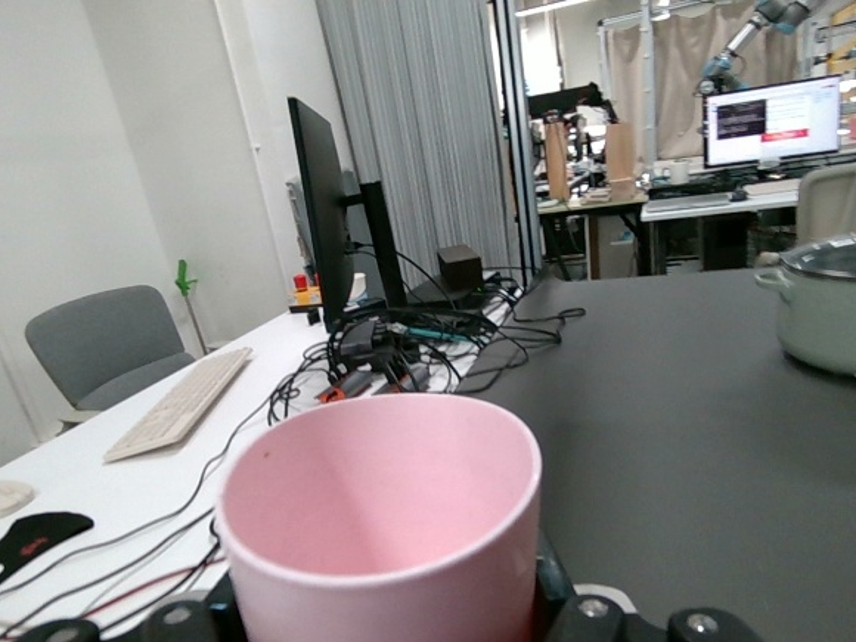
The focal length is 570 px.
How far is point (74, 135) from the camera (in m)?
2.210
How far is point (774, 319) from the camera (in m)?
0.971
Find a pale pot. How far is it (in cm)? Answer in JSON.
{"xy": [849, 303], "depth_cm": 68.9}
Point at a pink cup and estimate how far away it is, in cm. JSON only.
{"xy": [382, 539], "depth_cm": 15.6}
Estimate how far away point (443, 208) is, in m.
2.653
